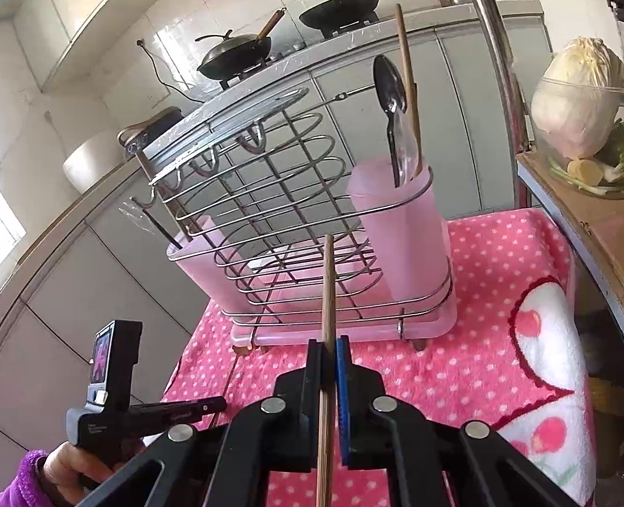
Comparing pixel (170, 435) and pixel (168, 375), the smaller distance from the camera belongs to pixel (170, 435).
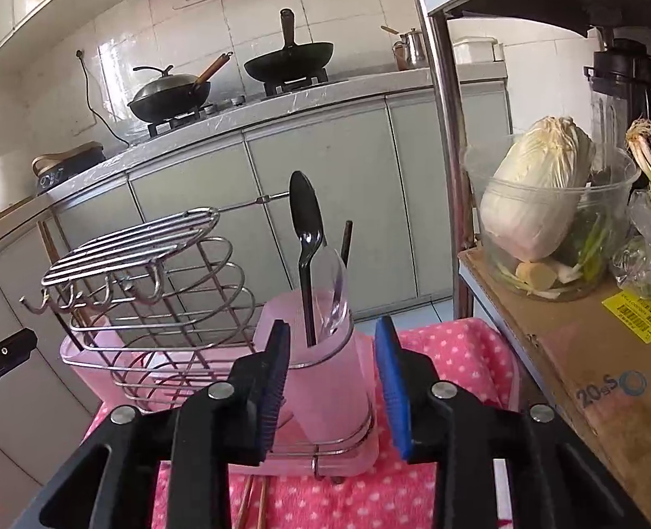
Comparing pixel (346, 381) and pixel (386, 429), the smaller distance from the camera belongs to pixel (346, 381).
